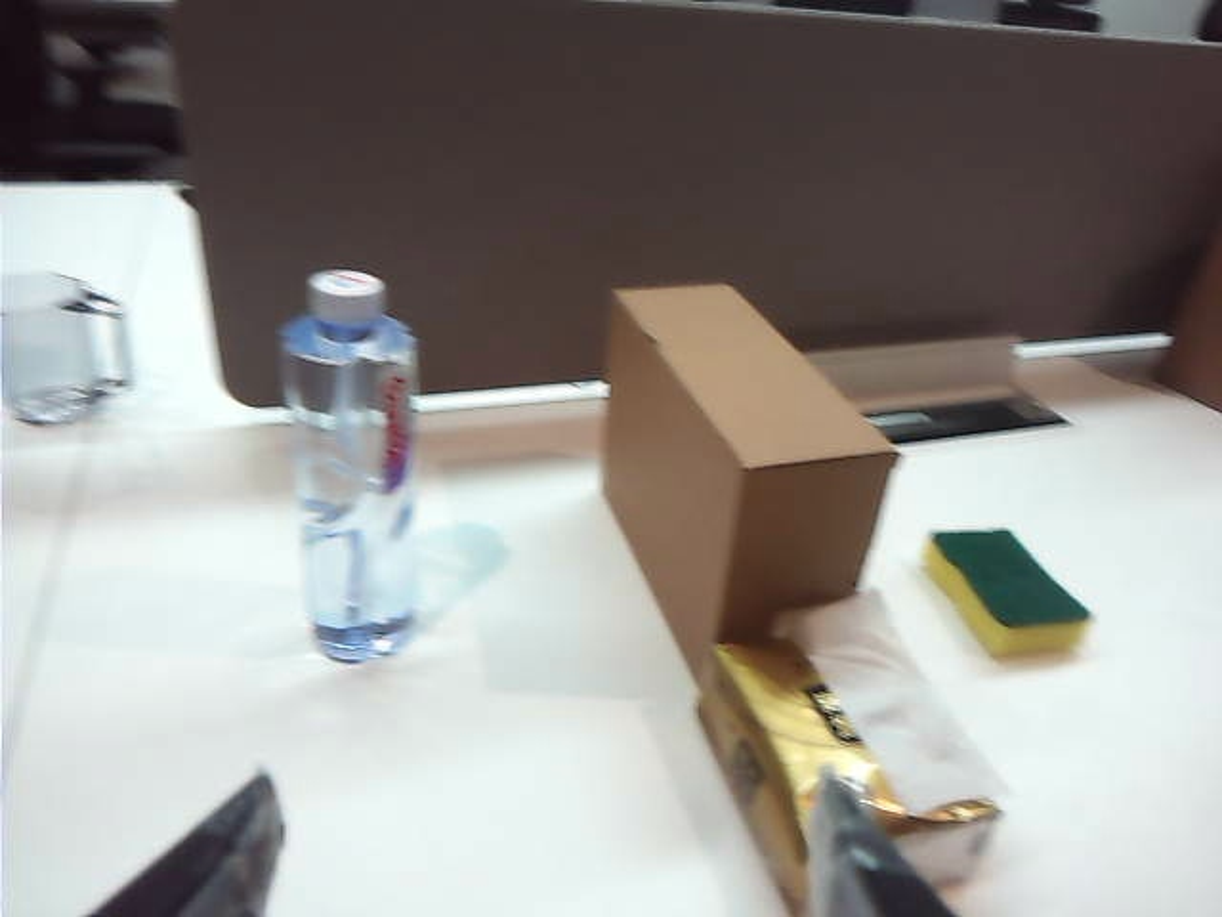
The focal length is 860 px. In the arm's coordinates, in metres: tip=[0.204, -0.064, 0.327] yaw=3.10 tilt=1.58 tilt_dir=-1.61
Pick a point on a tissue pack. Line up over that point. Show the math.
Tissue pack: at (841, 747)
Going straight down, the gripper lands: below the image
Offset right in the image ≈ 0.121 m
Offset up in the image ≈ 0.244 m
Image right, in the arm's axes = (cos(yaw), sin(yaw)) = (cos(3.10), sin(3.10)) = (-0.999, 0.042)
Image up, in the arm's axes = (-sin(yaw), cos(yaw)) = (-0.042, -0.999)
Move = offset right × image right + offset up × image up = 0.121 × (-0.999, 0.042) + 0.244 × (-0.042, -0.999) = (-0.131, -0.239) m
New position = tip + move = (0.204, -0.064) + (-0.131, -0.239) = (0.073, -0.303) m
Distance to move = √((-0.131)² + (-0.239)²) = 0.273 m
Lined up to begin with (within 0.02 m)? 0.273 ≥ 0.02, so no
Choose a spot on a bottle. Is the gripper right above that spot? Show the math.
Bottle: at (358, 480)
Going straight down, the gripper lands: below the image
Offset right in the image ≈ -0.133 m
Offset up in the image ≈ 0.334 m
Image right, in the arm's axes = (cos(yaw), sin(yaw)) = (cos(3.10), sin(3.10)) = (-0.999, 0.042)
Image up, in the arm's axes = (-sin(yaw), cos(yaw)) = (-0.042, -0.999)
Move = offset right × image right + offset up × image up = -0.133 × (-0.999, 0.042) + 0.334 × (-0.042, -0.999) = (0.119, -0.339) m
New position = tip + move = (0.204, -0.064) + (0.119, -0.339) = (0.323, -0.403) m
Distance to move = √(0.119² + (-0.339)²) = 0.359 m
Lined up (within 0.02 m)? 0.359 ≥ 0.02, so no
